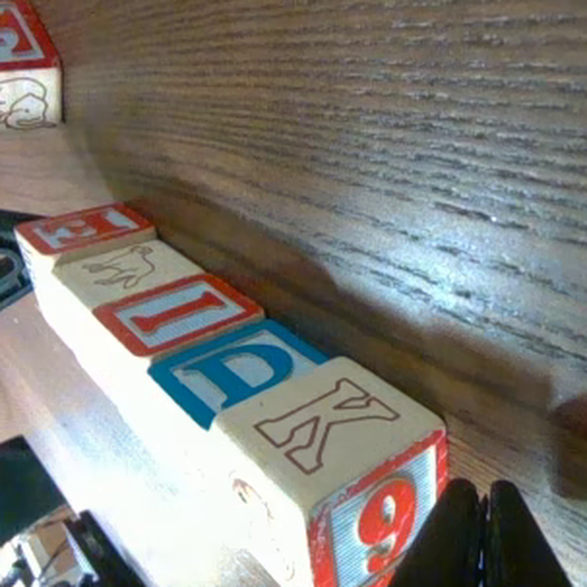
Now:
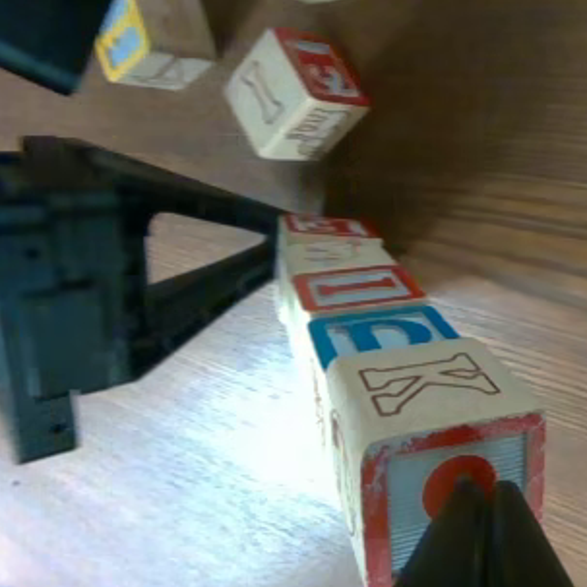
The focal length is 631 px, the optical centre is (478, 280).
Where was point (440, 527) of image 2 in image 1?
on the gripper
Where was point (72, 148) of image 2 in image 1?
out of view
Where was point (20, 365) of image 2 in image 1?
out of view
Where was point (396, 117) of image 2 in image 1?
[77, 74]
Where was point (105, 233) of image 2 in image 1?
out of view
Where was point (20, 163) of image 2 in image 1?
out of view
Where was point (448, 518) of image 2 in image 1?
on the gripper
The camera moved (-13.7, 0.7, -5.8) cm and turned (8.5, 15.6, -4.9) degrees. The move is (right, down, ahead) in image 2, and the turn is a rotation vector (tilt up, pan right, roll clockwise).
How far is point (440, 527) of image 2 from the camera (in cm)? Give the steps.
In image 1: it moves with the camera, so can't triangulate
Estimated depth: about 7.5 cm
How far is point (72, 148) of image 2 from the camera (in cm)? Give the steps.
In image 1: out of view, so can't triangulate
Estimated depth: about 17.9 cm
